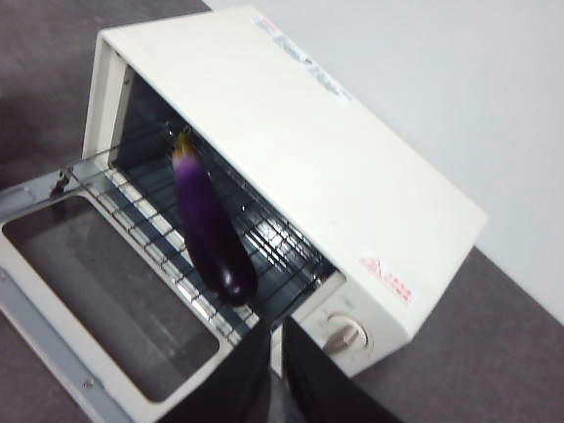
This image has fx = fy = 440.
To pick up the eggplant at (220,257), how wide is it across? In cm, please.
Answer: Approximately 4.5 centimeters
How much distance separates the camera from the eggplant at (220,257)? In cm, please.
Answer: Approximately 40.6 centimeters
